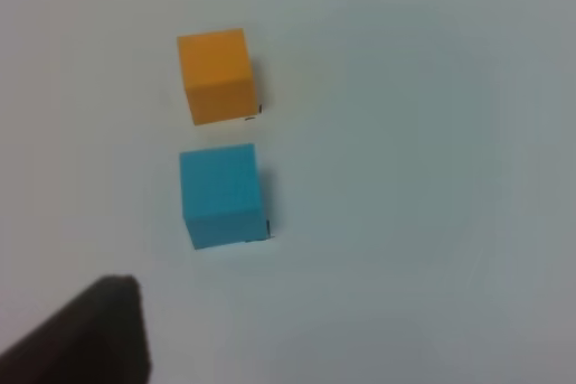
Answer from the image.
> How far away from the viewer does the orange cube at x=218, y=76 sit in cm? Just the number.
40
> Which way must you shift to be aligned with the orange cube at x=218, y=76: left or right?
left
